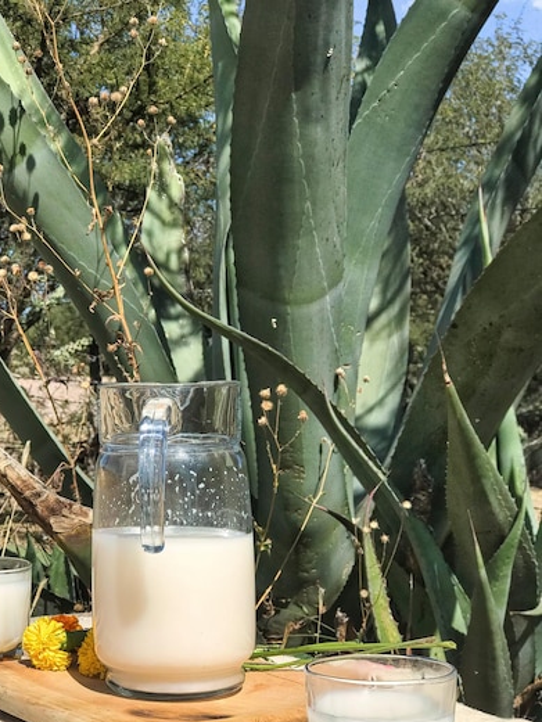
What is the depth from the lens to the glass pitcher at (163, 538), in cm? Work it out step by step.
Opposite edges: (173, 384), (173, 698)
True span parallel to the image plane ≈ 23.8 cm
Apparent span = 698 - 384 = 314 px
Focal length ≈ 1250 px
Distance = focal length * true span / apparent span = 1250 * 23.8 / 314 = 94.7 cm
